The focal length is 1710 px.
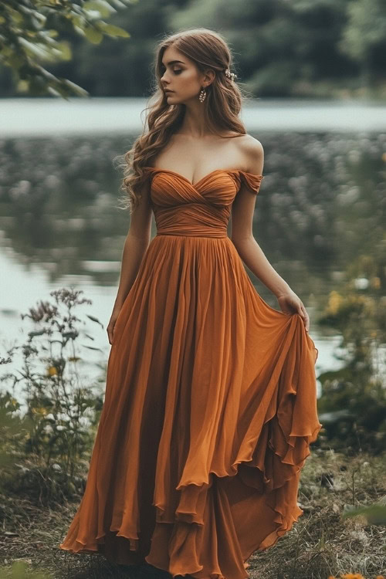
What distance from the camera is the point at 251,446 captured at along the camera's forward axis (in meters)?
5.61

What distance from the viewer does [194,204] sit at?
5709 mm

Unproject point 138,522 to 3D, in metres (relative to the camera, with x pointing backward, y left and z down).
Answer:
(-5.69, 0.18, 0.78)

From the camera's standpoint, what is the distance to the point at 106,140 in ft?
165

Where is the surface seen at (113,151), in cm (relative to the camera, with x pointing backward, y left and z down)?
(-4309, 202, -348)

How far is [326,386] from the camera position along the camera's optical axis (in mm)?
9191

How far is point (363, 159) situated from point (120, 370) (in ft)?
104

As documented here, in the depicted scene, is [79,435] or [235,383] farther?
[79,435]

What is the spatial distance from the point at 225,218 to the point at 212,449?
0.85m

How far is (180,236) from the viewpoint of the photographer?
579 cm

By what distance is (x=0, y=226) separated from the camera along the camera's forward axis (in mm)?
24171

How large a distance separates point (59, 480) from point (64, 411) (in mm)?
306

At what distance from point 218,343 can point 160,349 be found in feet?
0.75

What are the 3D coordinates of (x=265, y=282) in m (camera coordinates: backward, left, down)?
(-6.07, -0.26, -0.02)

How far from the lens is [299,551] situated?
6438 mm

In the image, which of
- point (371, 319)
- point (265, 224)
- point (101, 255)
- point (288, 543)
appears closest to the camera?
point (288, 543)

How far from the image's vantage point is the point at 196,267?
5.78 metres

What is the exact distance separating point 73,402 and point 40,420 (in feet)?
1.61

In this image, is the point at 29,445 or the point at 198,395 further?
the point at 29,445

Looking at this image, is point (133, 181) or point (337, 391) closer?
point (133, 181)

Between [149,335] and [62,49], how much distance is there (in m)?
2.49

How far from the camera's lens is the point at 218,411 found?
220 inches

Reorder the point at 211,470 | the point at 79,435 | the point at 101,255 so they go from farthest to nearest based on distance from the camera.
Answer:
the point at 101,255
the point at 79,435
the point at 211,470
